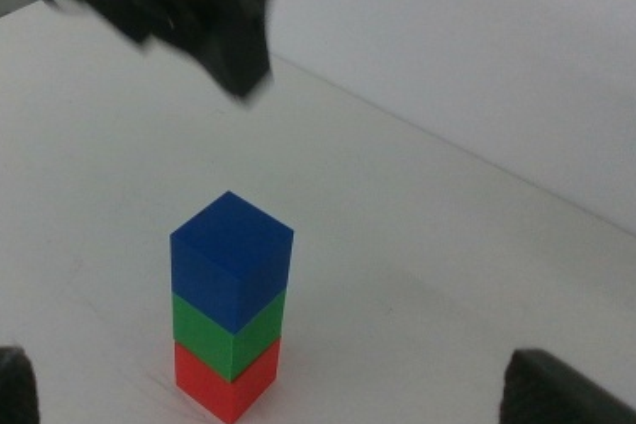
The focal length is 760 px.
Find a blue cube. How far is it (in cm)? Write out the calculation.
Location: (229, 245)
Opposite edges: (195, 308), (262, 212)
Apparent span = sqrt((262 - 195)**2 + (308 - 212)**2) = 117 px
Physical span ~ 6.9 cm
Distance = focal length * physical span / apparent span = 760 * 6.9 / 117 = 44.8 cm
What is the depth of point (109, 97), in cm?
76.1
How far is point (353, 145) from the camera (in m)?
0.73
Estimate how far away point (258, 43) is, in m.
0.31
